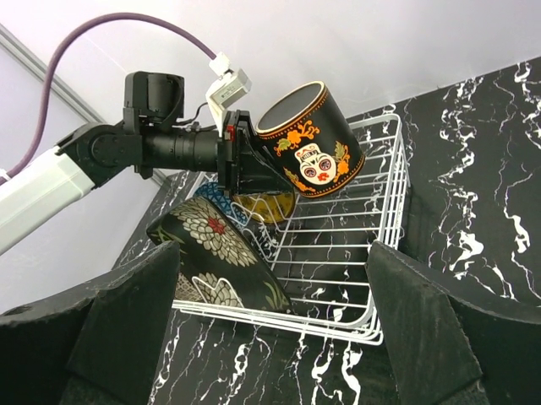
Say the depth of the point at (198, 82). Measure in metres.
0.753 meters or so.
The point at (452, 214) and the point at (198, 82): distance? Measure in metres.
Estimated: 0.595 meters.
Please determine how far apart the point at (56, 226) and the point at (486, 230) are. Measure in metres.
Roughly 0.902 meters.
